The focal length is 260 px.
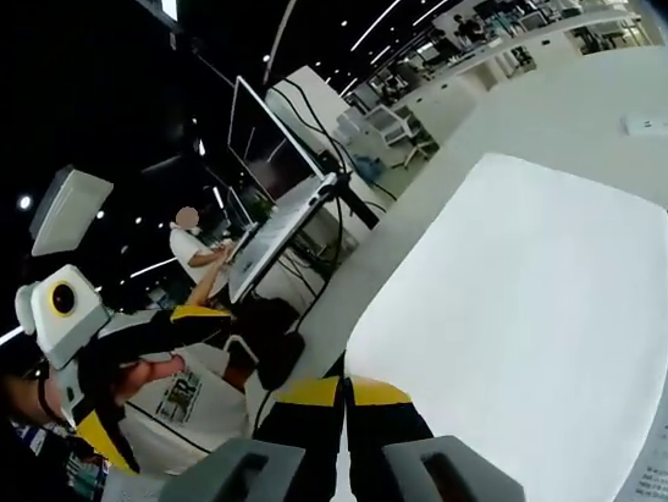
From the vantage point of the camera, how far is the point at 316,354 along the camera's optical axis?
0.316 meters

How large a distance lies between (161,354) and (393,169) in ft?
12.275

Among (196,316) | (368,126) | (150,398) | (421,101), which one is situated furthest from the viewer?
(368,126)

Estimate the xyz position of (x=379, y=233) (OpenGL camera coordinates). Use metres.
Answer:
(0.081, 0.031, -0.457)

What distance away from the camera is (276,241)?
1.246 feet

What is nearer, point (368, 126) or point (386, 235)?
point (386, 235)

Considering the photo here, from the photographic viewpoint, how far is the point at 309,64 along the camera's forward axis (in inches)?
160.75

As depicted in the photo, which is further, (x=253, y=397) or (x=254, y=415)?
(x=253, y=397)

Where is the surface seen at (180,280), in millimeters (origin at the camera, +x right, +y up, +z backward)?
(-3244, -571, -4720)

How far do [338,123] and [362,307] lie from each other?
12.576ft

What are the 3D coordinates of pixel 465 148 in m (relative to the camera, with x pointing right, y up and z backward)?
(0.267, 0.214, -0.450)

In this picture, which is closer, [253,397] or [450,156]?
[253,397]

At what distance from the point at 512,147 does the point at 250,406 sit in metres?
0.582

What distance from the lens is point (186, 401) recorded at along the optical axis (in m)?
0.486

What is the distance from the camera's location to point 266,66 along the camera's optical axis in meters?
3.194

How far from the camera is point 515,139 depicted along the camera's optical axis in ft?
1.059

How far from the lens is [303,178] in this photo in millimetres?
449

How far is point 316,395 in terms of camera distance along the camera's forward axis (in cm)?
8.9

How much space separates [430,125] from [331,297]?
269.0cm

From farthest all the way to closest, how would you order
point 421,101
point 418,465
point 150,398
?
1. point 421,101
2. point 150,398
3. point 418,465

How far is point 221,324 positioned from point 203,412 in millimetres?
539

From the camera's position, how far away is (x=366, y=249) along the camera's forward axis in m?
0.443

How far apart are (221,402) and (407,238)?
61.3 cm
